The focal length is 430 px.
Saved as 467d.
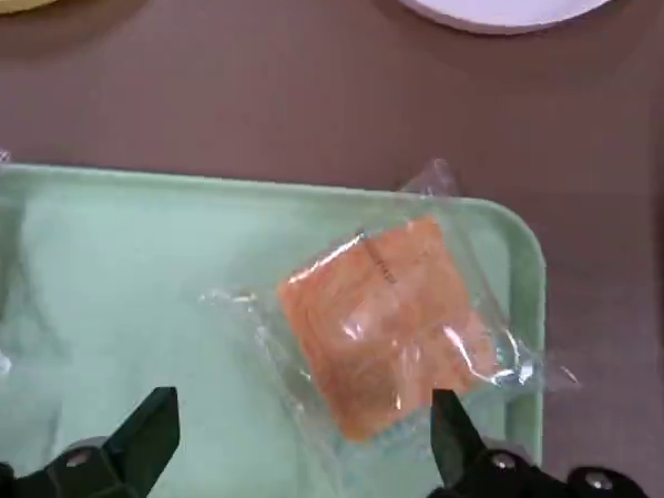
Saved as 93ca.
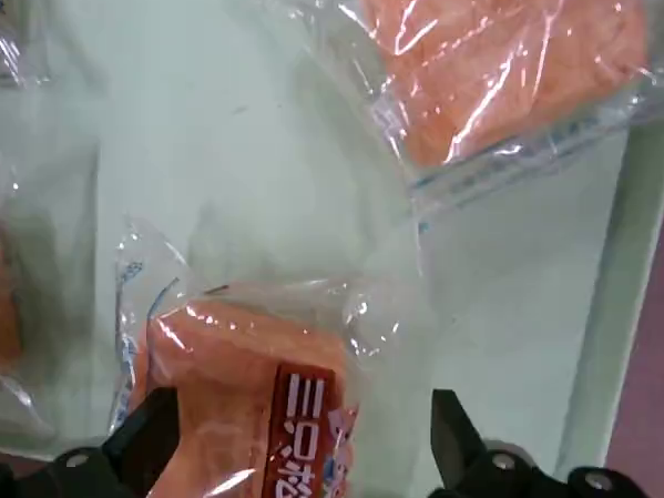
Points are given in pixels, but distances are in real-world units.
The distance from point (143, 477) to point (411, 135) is 127 millimetres.
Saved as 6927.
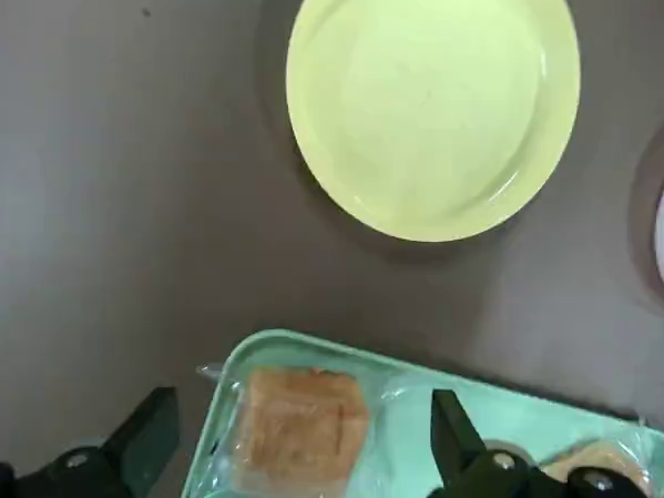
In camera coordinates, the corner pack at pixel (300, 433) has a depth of 246 millimetres.
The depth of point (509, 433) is 328 millimetres.
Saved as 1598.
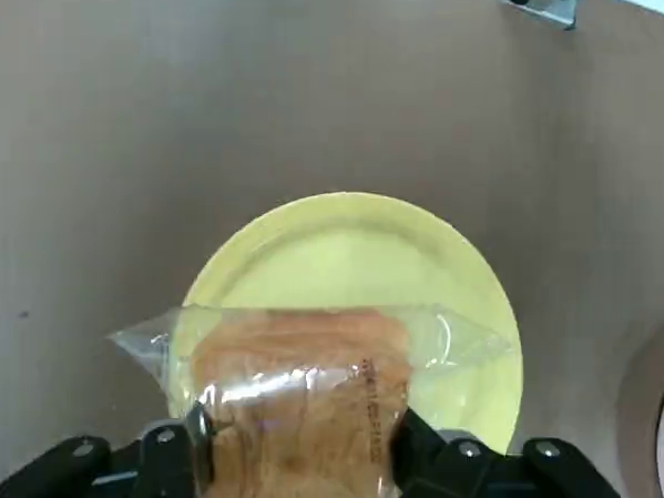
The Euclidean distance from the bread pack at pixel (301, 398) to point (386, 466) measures 32 millimetres.
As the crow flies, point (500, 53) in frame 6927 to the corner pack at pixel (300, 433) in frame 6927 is 262 millimetres.
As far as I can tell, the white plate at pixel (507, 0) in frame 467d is 230 millimetres from the camera.
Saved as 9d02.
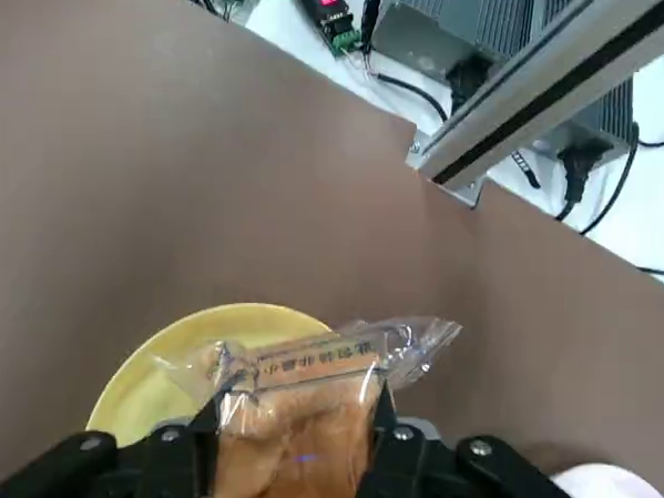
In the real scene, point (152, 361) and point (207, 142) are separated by 161 millimetres, point to point.
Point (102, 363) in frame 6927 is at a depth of 265 millimetres.
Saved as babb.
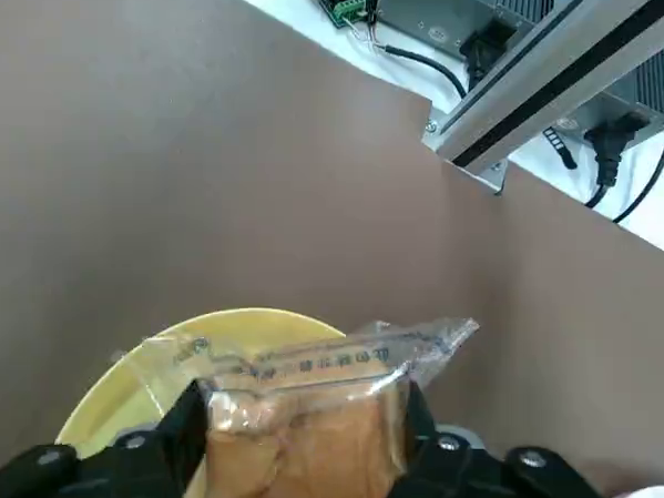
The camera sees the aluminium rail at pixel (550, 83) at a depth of 237 millimetres.
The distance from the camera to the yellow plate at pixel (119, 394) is 205 millimetres.
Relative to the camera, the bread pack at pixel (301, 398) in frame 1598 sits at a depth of 111 millimetres.
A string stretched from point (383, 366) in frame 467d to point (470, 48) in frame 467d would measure 179 millimetres.
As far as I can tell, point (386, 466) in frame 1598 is 86 millimetres from the camera.
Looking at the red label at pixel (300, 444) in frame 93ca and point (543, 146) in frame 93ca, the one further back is point (543, 146) in frame 93ca.
